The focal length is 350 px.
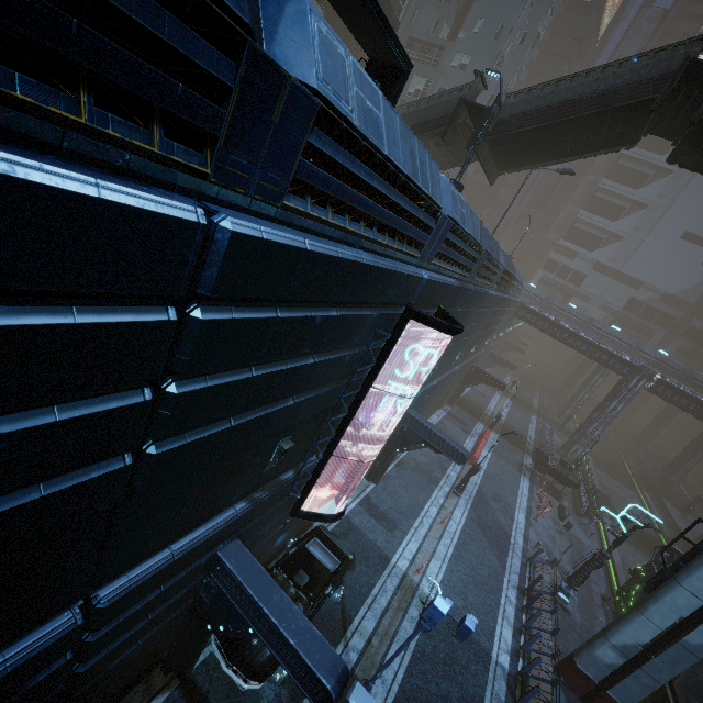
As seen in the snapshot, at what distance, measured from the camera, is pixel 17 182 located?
6.34 feet

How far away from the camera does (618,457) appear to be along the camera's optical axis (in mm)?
51625

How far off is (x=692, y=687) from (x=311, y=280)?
903 inches

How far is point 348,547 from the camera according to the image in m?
15.4

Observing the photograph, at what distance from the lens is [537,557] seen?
2086 centimetres

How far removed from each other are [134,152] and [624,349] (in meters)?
56.5

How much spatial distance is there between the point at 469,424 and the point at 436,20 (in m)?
41.4

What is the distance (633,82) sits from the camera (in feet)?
41.6

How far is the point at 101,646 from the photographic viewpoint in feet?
19.6

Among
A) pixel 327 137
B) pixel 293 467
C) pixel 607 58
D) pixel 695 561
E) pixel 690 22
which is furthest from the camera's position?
pixel 690 22

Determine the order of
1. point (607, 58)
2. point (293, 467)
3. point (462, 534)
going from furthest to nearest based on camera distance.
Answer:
point (607, 58) → point (462, 534) → point (293, 467)

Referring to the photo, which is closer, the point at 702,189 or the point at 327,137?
the point at 327,137

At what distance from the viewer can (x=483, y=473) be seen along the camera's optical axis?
1047 inches

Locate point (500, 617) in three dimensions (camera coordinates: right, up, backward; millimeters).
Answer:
(6719, -12024, -15867)

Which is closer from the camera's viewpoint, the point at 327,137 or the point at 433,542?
the point at 327,137

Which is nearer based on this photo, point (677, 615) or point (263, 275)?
point (263, 275)

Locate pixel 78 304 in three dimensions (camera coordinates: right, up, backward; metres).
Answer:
(-2.06, 0.35, -2.65)

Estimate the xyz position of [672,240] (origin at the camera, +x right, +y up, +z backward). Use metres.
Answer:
(55.81, 19.37, -61.06)

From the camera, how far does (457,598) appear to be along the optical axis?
15.7 meters

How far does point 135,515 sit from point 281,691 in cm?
916

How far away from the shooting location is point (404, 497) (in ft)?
65.9

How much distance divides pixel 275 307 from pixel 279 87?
90.3 inches

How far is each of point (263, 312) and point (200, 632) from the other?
9.00 meters
